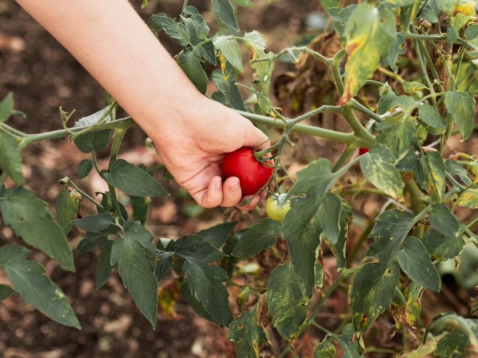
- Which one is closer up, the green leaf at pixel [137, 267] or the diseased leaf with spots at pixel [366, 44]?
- The diseased leaf with spots
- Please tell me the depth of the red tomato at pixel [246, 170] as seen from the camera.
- About 692 millimeters
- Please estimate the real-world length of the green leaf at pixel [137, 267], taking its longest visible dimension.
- About 91 millimeters
